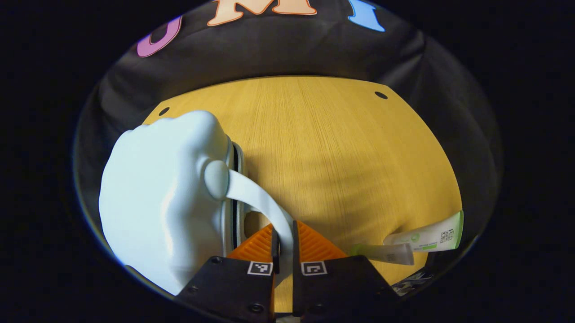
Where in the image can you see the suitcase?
(161, 197)

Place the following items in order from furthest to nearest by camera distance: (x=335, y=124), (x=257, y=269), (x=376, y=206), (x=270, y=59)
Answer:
(x=270, y=59)
(x=335, y=124)
(x=376, y=206)
(x=257, y=269)

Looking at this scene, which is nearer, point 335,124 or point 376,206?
point 376,206

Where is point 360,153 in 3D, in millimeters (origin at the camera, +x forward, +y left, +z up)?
(244, -139, 25)

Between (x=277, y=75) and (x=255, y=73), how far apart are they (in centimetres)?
7.7

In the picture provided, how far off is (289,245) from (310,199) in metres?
0.102

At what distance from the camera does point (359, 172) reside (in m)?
0.225

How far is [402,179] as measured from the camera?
0.215 metres

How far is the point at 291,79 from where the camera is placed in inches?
15.32

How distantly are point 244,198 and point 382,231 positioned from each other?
216mm

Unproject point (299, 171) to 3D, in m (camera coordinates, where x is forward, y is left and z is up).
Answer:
(0.227, -0.021, -0.012)

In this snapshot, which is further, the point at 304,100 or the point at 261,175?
the point at 304,100

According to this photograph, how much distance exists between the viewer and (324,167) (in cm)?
23.1

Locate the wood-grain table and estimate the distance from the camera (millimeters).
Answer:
(333, 148), 250 millimeters

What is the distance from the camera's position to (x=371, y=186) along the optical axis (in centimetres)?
21.1

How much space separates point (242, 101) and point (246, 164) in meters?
0.218

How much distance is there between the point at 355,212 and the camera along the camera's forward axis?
0.191 metres

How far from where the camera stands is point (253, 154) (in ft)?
0.804

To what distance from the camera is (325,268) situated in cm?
6.0
